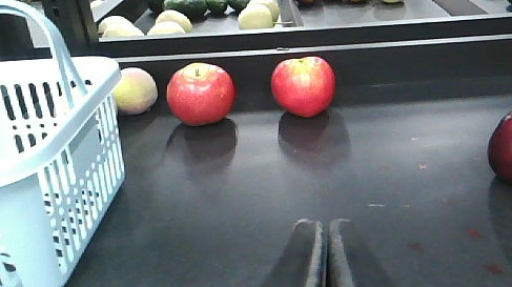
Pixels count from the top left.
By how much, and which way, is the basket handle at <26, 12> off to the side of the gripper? Roughly 25.0 centimeters left.
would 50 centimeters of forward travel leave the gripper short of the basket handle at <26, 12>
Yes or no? no
